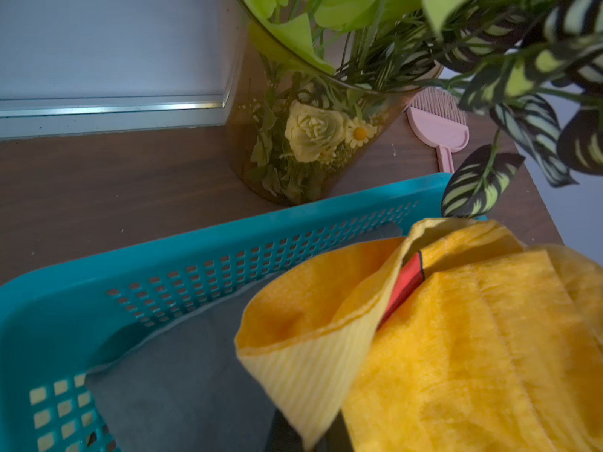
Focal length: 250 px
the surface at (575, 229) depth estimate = 45.0 cm
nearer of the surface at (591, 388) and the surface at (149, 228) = the surface at (591, 388)
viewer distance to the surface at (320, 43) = 16.2 cm
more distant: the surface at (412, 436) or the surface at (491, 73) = the surface at (412, 436)
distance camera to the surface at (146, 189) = 25.6 cm
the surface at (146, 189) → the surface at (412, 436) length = 28.1 cm
